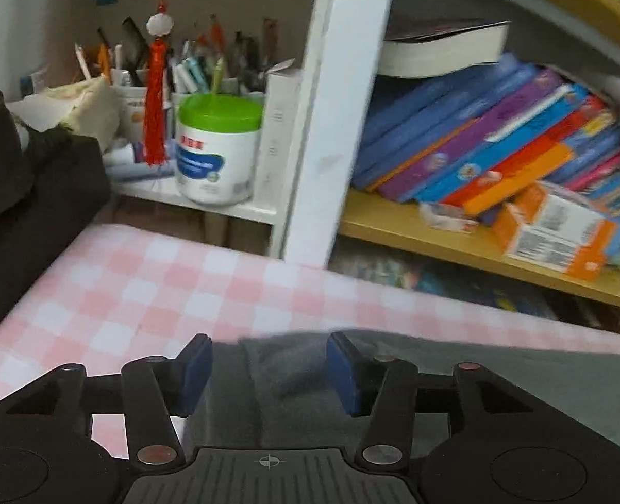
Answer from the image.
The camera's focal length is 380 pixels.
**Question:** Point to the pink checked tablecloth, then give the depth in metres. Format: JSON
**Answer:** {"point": [147, 290], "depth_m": 0.277}

